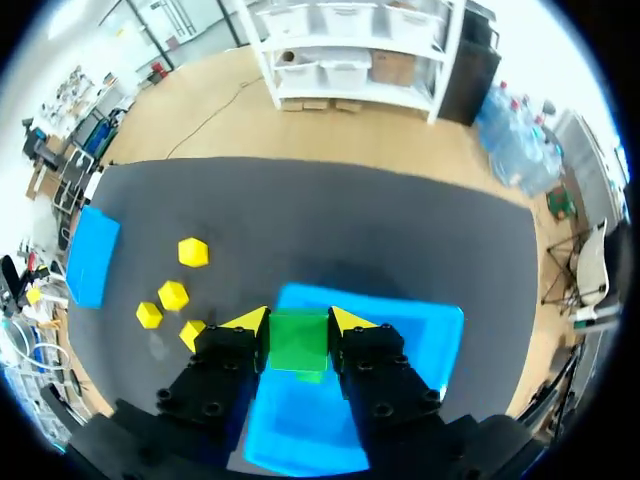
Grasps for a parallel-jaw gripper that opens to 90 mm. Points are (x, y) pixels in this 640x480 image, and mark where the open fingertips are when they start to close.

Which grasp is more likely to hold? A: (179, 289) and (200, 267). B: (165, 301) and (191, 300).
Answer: B

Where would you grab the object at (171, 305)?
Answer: [[167, 313], [191, 285]]

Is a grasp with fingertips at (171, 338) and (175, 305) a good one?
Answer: No

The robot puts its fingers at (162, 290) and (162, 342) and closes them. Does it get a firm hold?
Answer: No

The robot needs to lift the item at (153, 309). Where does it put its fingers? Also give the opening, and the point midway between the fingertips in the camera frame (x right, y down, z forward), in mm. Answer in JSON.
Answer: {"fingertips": [[144, 328], [161, 300]], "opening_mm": 75, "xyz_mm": [-260, 137, 265]}

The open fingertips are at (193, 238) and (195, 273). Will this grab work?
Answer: Yes

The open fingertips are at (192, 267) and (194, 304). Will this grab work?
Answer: No

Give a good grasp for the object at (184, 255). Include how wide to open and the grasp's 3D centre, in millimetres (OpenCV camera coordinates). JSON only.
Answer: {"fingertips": [[187, 273], [207, 234]], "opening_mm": 67, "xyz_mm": [-162, 31, 280]}

